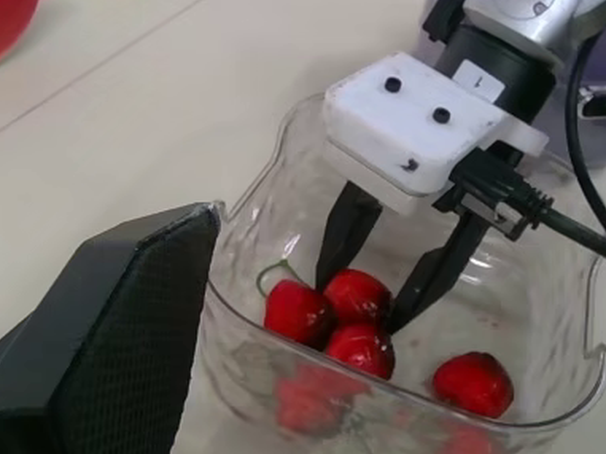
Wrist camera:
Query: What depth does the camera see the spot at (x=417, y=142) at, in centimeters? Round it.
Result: 18 cm
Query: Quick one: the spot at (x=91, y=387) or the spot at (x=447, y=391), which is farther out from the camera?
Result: the spot at (x=447, y=391)
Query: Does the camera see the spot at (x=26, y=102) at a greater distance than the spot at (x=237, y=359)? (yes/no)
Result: yes
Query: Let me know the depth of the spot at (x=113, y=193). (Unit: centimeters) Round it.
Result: 33 cm
